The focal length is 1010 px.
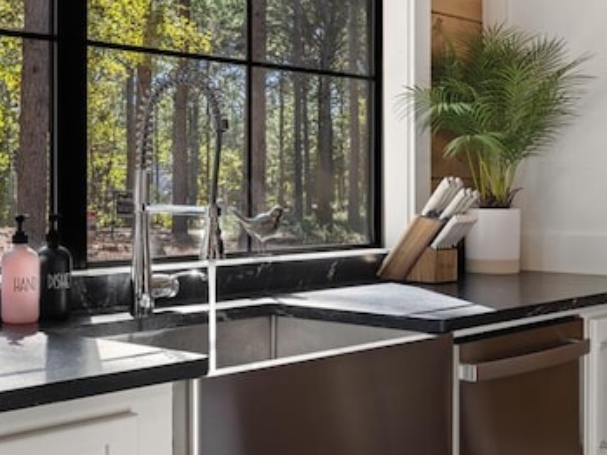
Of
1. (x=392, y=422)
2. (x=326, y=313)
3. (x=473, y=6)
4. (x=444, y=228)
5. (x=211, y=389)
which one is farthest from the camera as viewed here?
(x=473, y=6)

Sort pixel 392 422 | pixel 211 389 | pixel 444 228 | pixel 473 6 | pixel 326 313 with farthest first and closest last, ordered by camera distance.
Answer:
pixel 473 6 > pixel 444 228 > pixel 326 313 > pixel 392 422 > pixel 211 389

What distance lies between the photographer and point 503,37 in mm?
3027

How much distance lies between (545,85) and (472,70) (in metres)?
0.22

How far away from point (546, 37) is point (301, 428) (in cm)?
181

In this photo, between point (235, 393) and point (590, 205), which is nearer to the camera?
point (235, 393)

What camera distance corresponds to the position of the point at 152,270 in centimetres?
208

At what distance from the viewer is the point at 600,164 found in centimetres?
291

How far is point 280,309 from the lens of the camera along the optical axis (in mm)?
2193

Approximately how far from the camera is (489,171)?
9.46 feet

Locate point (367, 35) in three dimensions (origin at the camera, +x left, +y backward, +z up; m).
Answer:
(-0.18, -2.89, 0.55)

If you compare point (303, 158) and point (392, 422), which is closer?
point (392, 422)

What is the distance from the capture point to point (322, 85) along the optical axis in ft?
8.98

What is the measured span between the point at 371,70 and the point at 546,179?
0.62m

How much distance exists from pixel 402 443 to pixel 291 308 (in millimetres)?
478

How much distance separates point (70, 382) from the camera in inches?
49.3

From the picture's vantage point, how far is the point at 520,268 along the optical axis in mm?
3059

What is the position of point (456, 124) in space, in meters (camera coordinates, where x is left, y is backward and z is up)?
(-0.41, -2.78, 0.28)

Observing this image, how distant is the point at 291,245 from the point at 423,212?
35 centimetres

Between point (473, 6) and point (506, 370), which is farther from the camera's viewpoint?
point (473, 6)

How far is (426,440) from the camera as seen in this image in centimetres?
185

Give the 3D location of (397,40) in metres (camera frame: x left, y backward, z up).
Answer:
(-0.26, -2.86, 0.53)

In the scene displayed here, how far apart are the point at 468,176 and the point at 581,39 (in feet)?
1.72
